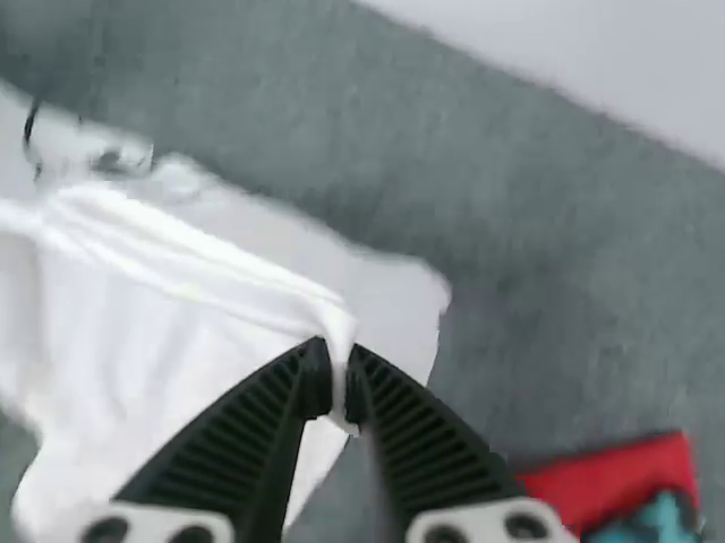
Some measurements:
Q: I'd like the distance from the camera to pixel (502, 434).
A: 12.3 inches
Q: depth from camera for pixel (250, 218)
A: 11.4 inches
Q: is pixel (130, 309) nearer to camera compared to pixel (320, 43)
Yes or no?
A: Yes
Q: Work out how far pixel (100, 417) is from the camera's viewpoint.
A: 9.4 inches
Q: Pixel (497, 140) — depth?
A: 13.8 inches
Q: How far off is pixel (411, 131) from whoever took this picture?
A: 13.3 inches
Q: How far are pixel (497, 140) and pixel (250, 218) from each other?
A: 6.9 inches
